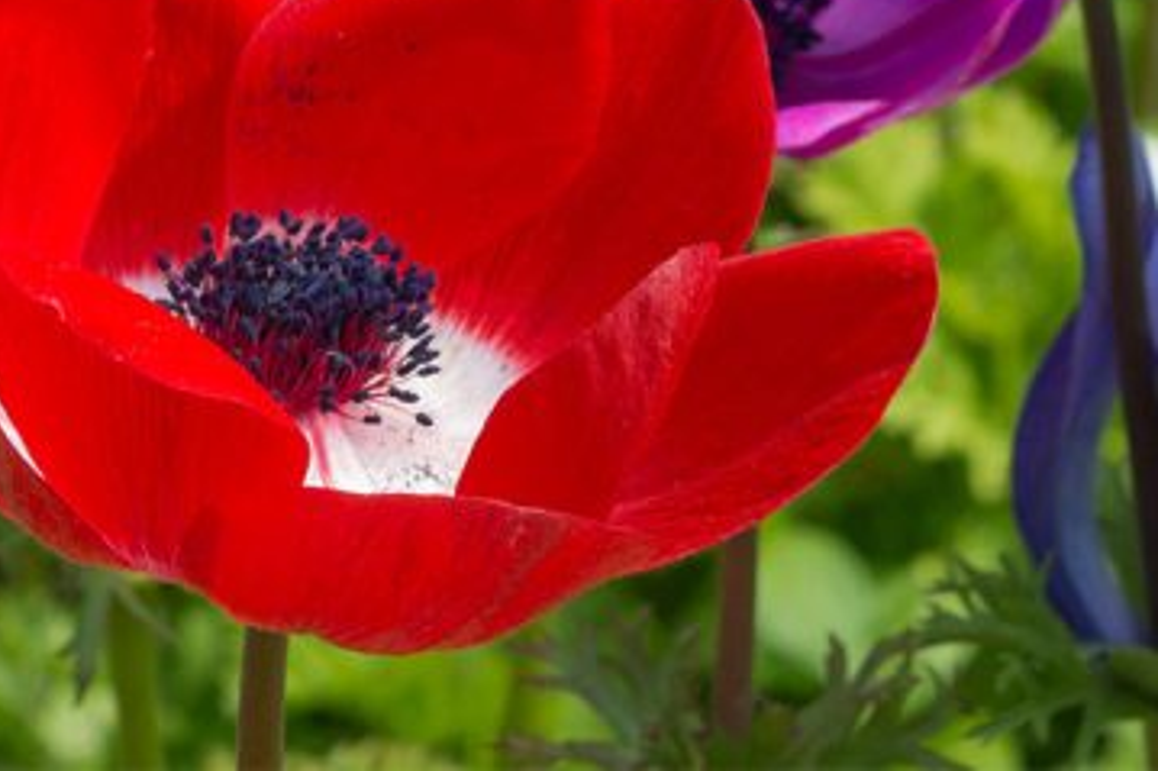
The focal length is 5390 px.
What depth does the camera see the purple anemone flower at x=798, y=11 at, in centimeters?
It's 39.0 centimeters away.

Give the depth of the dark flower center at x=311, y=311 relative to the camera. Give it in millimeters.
Approximately 362 millimeters.

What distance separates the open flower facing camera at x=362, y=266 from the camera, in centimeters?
Somewhere near 36.6 centimeters.

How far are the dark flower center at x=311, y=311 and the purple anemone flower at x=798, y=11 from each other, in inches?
Straight line: 1.9 inches.

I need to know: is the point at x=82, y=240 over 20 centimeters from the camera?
yep

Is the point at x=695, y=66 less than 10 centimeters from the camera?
nope

